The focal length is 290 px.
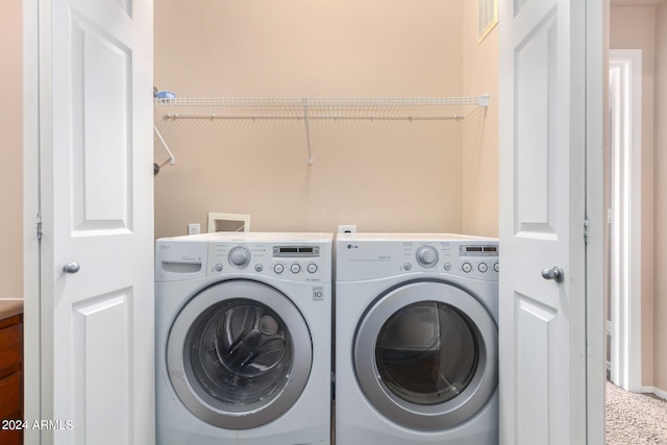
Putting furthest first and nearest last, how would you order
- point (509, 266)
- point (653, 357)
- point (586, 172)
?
point (653, 357) → point (509, 266) → point (586, 172)

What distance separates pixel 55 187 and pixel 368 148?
1.54m

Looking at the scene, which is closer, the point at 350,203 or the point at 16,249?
the point at 16,249

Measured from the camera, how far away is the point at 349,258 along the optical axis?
1.20 m

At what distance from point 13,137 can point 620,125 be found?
2.41 m

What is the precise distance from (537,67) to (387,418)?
1.34 meters

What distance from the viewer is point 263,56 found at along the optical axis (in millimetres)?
1899

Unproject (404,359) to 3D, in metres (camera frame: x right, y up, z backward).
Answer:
(0.30, -0.57, -1.22)

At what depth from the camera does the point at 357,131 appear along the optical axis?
191 cm

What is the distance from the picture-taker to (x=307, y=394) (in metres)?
1.15

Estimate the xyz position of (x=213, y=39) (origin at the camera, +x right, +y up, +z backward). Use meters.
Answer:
(-0.78, 1.18, -1.90)

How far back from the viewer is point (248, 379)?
49.3 inches

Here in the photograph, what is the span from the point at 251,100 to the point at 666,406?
2.41 meters

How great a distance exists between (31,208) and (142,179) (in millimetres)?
345

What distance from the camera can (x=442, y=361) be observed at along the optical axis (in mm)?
1227

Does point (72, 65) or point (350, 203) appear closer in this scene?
point (72, 65)

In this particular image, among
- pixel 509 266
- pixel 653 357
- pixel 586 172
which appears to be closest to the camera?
pixel 586 172

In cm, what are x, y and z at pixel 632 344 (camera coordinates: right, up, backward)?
(129, -53, -128)

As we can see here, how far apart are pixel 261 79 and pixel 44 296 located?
1611 millimetres

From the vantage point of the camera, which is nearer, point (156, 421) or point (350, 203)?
point (156, 421)

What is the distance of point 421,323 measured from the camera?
122 centimetres

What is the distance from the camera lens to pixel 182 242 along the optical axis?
3.92ft

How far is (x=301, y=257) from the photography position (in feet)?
3.93
